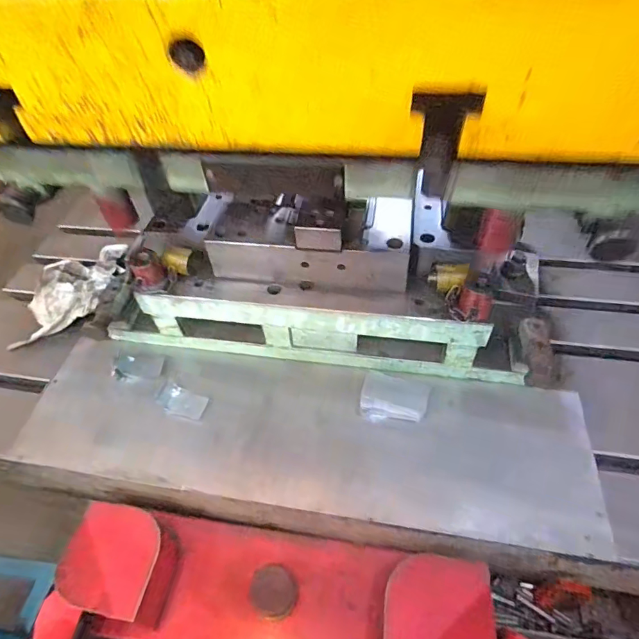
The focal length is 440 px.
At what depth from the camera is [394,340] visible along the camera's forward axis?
0.647m

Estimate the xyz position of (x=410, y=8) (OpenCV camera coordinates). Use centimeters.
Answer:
(4.6, -15.6, 21.5)

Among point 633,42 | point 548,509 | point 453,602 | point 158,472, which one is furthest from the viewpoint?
point 158,472

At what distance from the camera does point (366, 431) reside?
2.065 ft

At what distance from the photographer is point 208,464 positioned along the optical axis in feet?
2.017

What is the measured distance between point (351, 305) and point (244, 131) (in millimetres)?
372

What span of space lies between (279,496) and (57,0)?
55.1 centimetres

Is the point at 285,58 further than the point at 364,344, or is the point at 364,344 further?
the point at 364,344

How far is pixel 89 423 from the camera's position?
2.174 feet

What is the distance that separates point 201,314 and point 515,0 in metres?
0.551

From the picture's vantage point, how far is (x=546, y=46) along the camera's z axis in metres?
0.216

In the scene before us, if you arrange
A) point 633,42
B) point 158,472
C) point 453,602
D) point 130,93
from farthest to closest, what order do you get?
point 158,472
point 453,602
point 130,93
point 633,42

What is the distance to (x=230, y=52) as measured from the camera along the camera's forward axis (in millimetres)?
241

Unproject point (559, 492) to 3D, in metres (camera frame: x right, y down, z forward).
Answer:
(0.305, 0.220, 0.566)

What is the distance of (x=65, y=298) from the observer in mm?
766

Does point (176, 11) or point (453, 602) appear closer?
point (176, 11)

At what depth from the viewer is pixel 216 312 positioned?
0.654 m

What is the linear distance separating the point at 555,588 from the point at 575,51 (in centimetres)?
76.3

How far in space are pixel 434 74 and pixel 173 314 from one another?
546 millimetres

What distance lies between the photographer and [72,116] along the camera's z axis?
28.6 cm

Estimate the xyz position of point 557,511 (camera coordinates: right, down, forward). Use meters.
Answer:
(0.297, 0.240, 0.555)

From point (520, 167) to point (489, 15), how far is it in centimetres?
21.0

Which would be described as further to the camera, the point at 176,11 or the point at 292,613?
the point at 292,613
